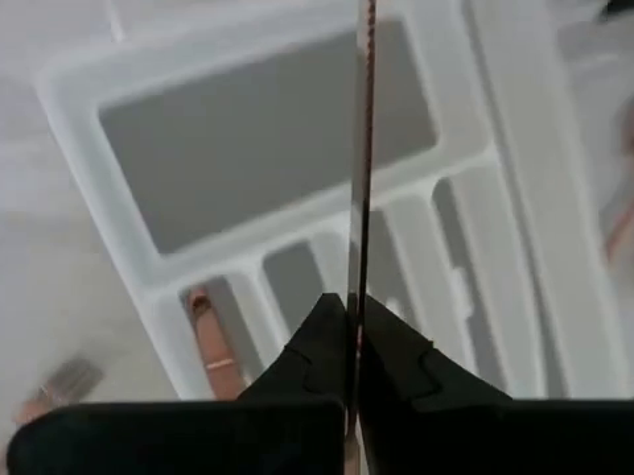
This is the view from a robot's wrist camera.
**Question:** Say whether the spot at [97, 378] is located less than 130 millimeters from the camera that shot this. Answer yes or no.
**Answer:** No

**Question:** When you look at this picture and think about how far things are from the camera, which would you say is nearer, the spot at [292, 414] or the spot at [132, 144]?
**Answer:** Of the spot at [292, 414] and the spot at [132, 144], nearest the camera position is the spot at [292, 414].

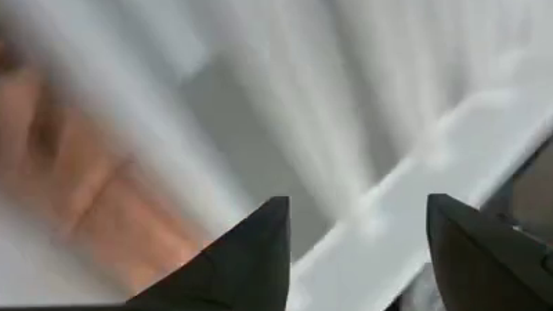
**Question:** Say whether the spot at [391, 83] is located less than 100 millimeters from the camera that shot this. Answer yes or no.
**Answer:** No

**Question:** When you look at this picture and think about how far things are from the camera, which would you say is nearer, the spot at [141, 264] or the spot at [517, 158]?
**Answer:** Of the spot at [141, 264] and the spot at [517, 158], nearest the camera position is the spot at [141, 264].

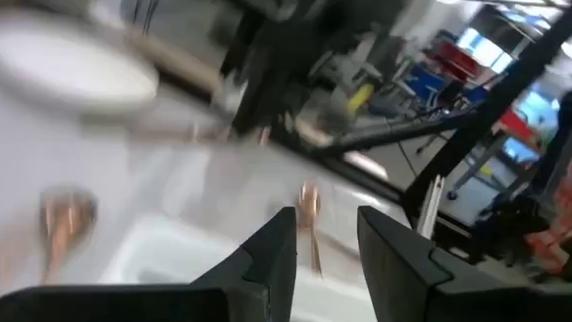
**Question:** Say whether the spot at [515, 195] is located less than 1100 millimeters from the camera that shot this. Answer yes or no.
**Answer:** Yes

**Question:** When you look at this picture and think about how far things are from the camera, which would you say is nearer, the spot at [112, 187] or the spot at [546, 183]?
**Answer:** Of the spot at [112, 187] and the spot at [546, 183], nearest the camera position is the spot at [112, 187].

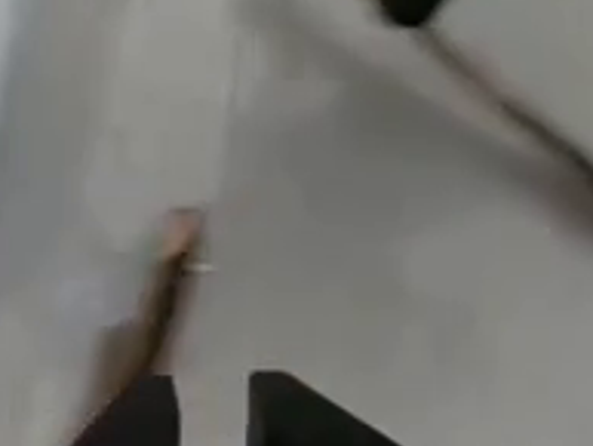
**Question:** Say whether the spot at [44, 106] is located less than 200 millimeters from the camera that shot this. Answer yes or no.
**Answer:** No

